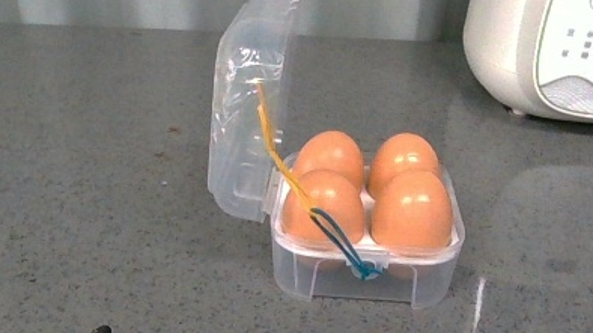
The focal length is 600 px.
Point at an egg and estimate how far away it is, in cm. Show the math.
Pixel: (331, 149)
Edge pixels: (301, 150), (363, 164)
Size in pixels = √((363 - 301)² + (164 - 150)²) = 64 px
Actual size ≈ 3.5 cm
Depth = focal length · actual size / size in pixels = 600 · 3.5 / 64 = 32.8 cm
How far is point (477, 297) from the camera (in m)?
0.321
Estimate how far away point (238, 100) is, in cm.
25.1
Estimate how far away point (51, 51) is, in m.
0.637
